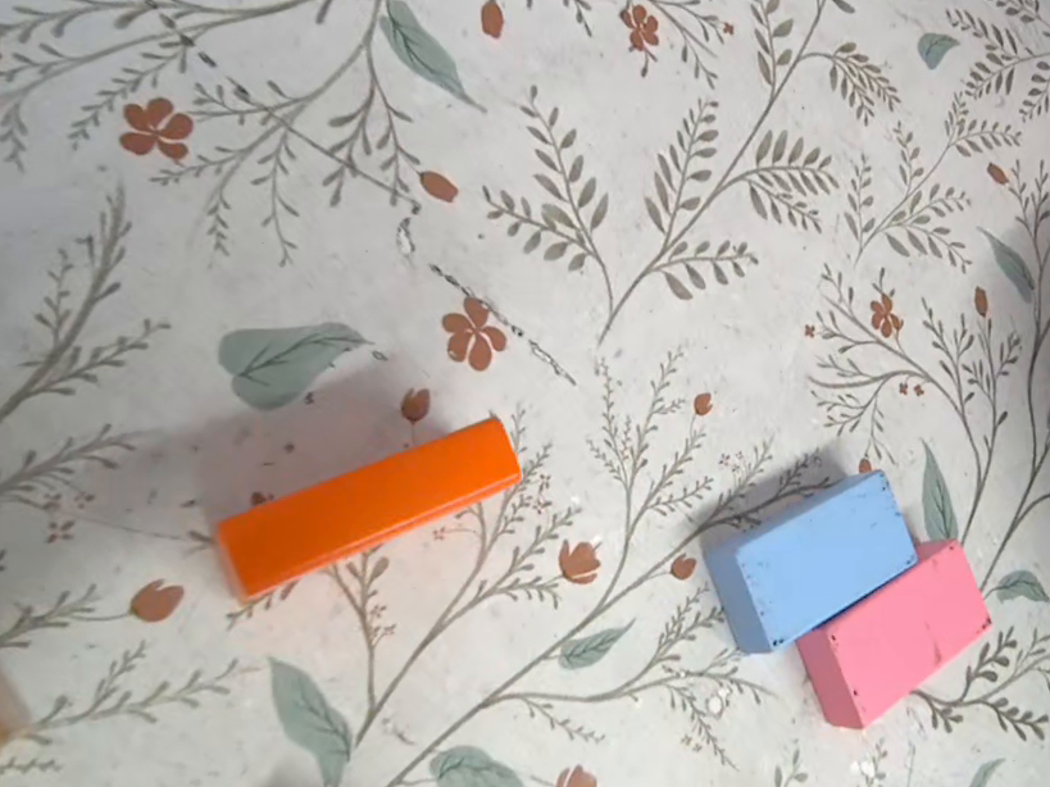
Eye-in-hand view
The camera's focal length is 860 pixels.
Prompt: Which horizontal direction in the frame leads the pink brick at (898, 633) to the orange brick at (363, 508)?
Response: left

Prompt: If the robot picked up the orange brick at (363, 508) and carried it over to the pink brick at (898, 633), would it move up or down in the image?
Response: down

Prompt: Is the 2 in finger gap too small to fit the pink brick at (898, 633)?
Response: no

